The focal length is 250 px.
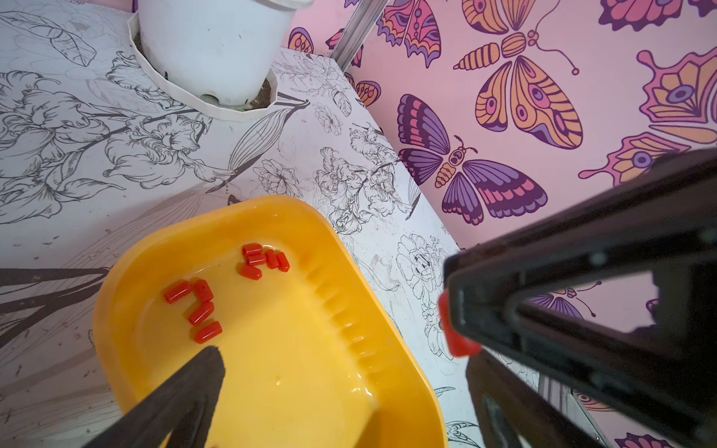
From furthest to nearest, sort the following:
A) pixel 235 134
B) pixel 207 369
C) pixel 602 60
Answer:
1. pixel 602 60
2. pixel 235 134
3. pixel 207 369

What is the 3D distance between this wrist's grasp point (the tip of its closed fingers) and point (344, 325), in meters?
0.167

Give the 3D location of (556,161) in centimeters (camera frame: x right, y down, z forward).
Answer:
(34.9, -9.0, 41.5)

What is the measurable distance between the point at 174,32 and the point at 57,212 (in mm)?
176

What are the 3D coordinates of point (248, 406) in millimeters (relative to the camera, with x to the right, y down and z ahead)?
(-73, 131, 189)

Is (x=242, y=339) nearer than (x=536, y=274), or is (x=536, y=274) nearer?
(x=536, y=274)

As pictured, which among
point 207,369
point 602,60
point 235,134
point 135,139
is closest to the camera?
point 207,369

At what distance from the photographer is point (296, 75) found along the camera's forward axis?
440 millimetres

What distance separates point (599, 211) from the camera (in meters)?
0.070

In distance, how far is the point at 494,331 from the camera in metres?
0.066

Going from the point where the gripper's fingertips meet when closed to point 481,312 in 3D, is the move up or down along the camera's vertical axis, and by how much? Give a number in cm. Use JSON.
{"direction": "up", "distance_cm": 2.7}

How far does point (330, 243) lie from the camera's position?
0.234 metres

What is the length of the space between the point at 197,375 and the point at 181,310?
135mm

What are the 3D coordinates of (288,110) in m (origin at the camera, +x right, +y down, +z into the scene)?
(-0.088, -0.156, 0.383)

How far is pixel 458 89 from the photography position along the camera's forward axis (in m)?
0.475

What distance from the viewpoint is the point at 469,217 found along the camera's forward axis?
527mm

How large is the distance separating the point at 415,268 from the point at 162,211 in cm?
32.6

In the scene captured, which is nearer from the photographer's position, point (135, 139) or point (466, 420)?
point (135, 139)

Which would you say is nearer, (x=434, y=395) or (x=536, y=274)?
(x=536, y=274)

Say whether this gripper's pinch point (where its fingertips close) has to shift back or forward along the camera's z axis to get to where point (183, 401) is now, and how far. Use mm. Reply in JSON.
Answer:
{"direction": "back", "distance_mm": 22}

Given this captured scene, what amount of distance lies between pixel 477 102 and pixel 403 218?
0.248 meters

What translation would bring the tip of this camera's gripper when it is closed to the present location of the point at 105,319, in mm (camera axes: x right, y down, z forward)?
(-117, -5, 26)

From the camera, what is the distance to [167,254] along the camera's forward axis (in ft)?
0.539

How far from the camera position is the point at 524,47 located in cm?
40.0

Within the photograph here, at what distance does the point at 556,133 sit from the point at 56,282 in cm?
60.6

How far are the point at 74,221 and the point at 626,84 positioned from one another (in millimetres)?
631

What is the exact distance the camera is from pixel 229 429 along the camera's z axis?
176mm
